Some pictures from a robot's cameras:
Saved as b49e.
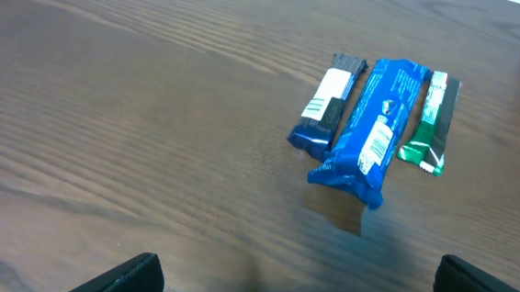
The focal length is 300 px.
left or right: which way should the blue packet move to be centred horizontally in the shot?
left
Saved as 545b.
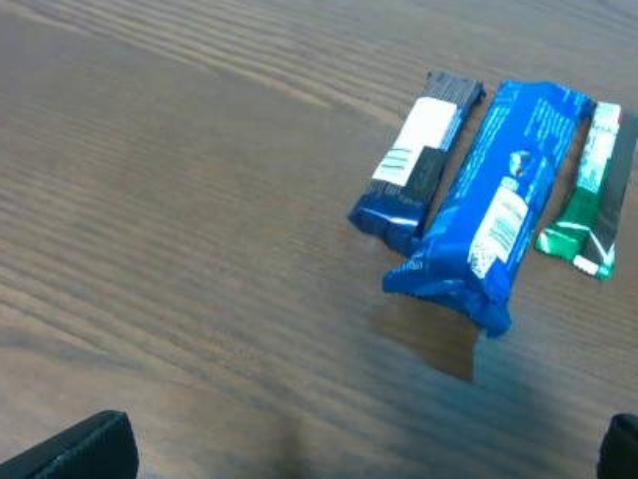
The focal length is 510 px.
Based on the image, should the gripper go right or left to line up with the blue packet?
right
